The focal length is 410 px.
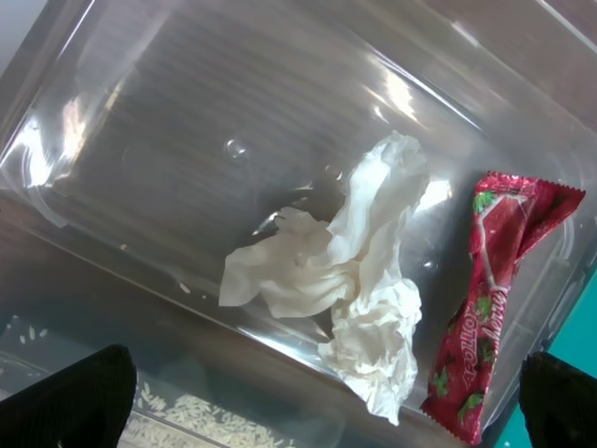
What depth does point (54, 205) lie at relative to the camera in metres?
0.201

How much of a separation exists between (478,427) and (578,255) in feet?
0.442

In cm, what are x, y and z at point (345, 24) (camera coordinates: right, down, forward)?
(2.4, -10.2, 20.4)

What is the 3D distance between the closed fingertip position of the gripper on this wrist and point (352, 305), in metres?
0.076

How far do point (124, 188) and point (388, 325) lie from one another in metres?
0.141

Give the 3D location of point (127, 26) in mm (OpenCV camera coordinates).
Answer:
(-79, -92, 194)

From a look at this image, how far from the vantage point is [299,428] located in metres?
0.230

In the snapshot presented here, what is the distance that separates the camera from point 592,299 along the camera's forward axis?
0.241 metres

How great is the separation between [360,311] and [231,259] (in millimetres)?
64

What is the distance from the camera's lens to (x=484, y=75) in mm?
216

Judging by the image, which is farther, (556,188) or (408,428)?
(408,428)

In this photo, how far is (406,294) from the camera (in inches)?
6.96

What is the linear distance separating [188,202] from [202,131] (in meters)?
0.036

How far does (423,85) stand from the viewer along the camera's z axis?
0.698 feet

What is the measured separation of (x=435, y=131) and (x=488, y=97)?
0.037 meters

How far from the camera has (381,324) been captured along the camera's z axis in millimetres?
173

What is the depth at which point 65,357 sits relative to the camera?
210mm

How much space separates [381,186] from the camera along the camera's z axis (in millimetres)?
144

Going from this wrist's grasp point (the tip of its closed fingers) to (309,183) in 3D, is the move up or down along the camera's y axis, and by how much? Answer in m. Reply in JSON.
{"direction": "up", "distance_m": 0.055}

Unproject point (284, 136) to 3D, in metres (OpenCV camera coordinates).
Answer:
(-0.007, -0.045, 0.208)

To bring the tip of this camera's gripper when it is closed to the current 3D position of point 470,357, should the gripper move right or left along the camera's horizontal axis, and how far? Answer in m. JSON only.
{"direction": "right", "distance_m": 0.075}

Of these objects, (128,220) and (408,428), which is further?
(408,428)

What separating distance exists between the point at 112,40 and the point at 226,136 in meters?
0.067

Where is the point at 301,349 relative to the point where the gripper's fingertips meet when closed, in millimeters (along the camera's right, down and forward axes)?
(-5, 35, 129)
